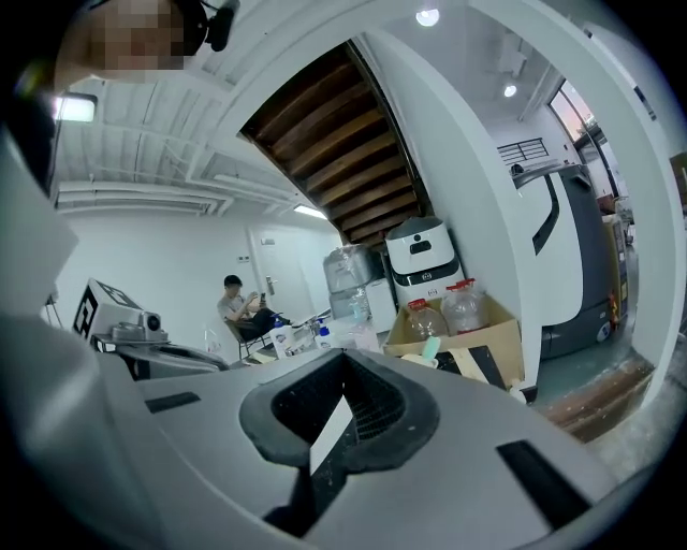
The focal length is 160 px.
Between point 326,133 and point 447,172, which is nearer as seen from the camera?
point 447,172

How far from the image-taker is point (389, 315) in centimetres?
106.6

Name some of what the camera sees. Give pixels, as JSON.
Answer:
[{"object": "brown cardboard box", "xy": [505, 321]}]

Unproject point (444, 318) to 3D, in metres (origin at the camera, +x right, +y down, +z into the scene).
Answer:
(0.604, 0.292, 0.871)

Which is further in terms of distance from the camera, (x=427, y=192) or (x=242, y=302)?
(x=427, y=192)

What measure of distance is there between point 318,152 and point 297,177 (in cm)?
42.5

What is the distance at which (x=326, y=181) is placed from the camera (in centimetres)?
178.2

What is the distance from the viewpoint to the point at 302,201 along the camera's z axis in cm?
299.5

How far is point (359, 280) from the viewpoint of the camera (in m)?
1.559

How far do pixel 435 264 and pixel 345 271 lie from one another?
828 mm

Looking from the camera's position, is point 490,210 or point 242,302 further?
point 242,302

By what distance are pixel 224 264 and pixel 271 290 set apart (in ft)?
2.857

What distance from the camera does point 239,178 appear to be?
1672 mm

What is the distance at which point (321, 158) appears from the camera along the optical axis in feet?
5.089

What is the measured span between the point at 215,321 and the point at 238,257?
103.0 cm

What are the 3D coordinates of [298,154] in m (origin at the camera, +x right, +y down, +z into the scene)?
(-0.512, -1.295, 1.555)

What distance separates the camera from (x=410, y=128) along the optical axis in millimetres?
1201

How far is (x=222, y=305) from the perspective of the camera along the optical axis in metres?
1.631
